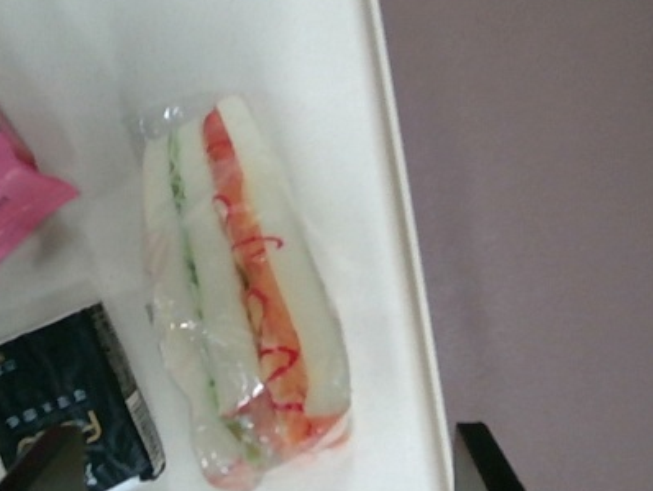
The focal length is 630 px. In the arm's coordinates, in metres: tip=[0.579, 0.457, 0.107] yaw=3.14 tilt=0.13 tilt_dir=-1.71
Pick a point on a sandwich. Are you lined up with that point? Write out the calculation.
Sandwich: pixel (248, 311)
Spot straight below the gripper: (283, 373)
Offset right in the picture ≈ -0.011 m
Offset up in the picture ≈ 0.021 m
Picture right, in the arm's axes = (cos(yaw), sin(yaw)) = (cos(3.14), sin(3.14)) = (-1.000, 0.002)
Picture up, in the arm's axes = (-sin(yaw), cos(yaw)) = (-0.002, -1.000)
Move = offset right × picture right + offset up × picture up = -0.011 × (-1.000, 0.002) + 0.021 × (-0.002, -1.000) = (0.011, -0.021) m
Target = tip + move = (0.579, 0.457) + (0.011, -0.021) = (0.590, 0.436) m
Distance to move = √(0.011² + (-0.021)²) = 0.024 m
Lined up (within 0.02 m)? 0.024 ≥ 0.02, so no
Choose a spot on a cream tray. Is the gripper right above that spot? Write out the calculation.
Cream tray: pixel (276, 15)
Spot straight below the gripper: (283, 373)
Offset right in the picture ≈ -0.002 m
Offset up in the picture ≈ 0.138 m
Picture right, in the arm's axes = (cos(yaw), sin(yaw)) = (cos(3.14), sin(3.14)) = (-1.000, 0.002)
Picture up, in the arm's axes = (-sin(yaw), cos(yaw)) = (-0.002, -1.000)
Move = offset right × picture right + offset up × picture up = -0.002 × (-1.000, 0.002) + 0.138 × (-0.002, -1.000) = (0.002, -0.138) m
Target = tip + move = (0.579, 0.457) + (0.002, -0.138) = (0.581, 0.319) m
Distance to move = √(0.002² + (-0.138)²) = 0.138 m
Lined up (within 0.02 m)? 0.138 ≥ 0.02, so no
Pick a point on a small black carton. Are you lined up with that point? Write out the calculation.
Small black carton: pixel (66, 404)
Spot straight below the gripper: (283, 373)
Offset right in the picture ≈ -0.083 m
Offset up in the picture ≈ -0.017 m
Picture right, in the arm's axes = (cos(yaw), sin(yaw)) = (cos(3.14), sin(3.14)) = (-1.000, 0.002)
Picture up, in the arm's axes = (-sin(yaw), cos(yaw)) = (-0.002, -1.000)
Move = offset right × picture right + offset up × picture up = -0.083 × (-1.000, 0.002) + (-0.017) × (-0.002, -1.000) = (0.083, 0.017) m
Target = tip + move = (0.579, 0.457) + (0.083, 0.017) = (0.662, 0.474) m
Distance to move = √(0.083² + 0.017²) = 0.085 m
Lined up (within 0.02 m)? 0.085 ≥ 0.02, so no
